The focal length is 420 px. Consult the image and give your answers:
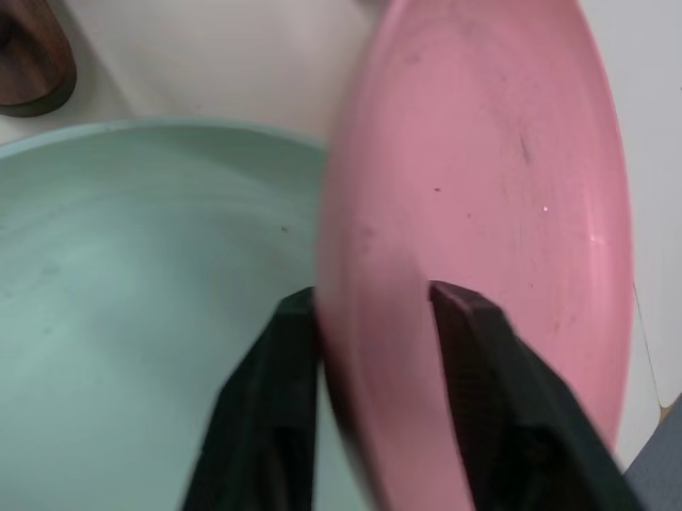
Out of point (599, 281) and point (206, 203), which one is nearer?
point (206, 203)

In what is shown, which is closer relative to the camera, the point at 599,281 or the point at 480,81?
the point at 480,81

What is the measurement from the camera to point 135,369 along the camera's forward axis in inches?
4.42

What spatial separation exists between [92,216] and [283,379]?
7.1 cm

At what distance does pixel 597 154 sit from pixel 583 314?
0.068m

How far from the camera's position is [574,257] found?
0.177 meters

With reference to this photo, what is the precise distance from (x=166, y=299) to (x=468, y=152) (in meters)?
0.097

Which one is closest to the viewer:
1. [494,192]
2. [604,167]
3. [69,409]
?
[69,409]

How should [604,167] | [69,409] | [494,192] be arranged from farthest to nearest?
[604,167] → [494,192] → [69,409]

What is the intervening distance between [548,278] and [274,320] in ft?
0.434

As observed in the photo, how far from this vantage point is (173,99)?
11.6 centimetres

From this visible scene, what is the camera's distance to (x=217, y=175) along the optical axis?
11.6 centimetres

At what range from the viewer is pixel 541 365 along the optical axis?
0.069 metres

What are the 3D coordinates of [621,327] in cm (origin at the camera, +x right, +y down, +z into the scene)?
(13.6, 3.4, 19.7)

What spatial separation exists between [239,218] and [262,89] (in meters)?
0.041

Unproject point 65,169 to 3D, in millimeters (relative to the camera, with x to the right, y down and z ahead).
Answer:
(-64, -20, 98)

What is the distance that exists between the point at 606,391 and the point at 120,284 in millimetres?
201

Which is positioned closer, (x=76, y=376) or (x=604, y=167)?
(x=76, y=376)

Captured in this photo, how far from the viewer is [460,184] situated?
0.125 metres

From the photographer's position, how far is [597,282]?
0.185 m

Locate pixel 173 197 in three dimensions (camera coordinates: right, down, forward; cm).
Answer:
(-4.4, -1.6, 11.3)

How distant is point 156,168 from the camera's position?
0.357 feet

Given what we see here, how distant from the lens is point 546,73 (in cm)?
14.5
